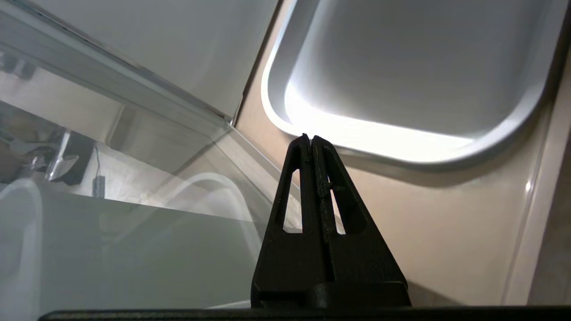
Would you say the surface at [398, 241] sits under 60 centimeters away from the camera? yes
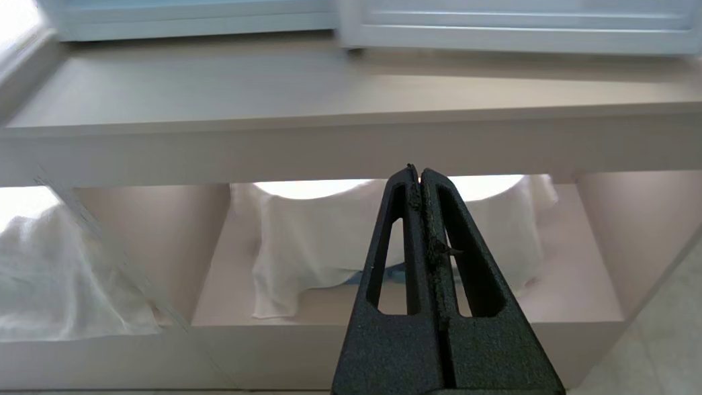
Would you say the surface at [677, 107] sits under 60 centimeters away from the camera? yes
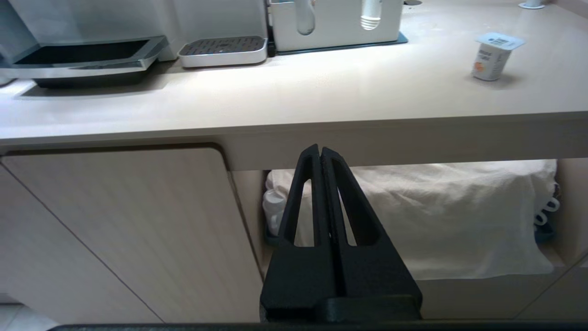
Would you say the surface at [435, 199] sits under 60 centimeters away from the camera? no
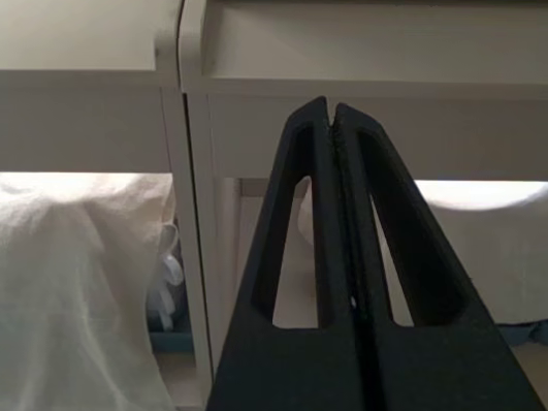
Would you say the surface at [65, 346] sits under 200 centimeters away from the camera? yes
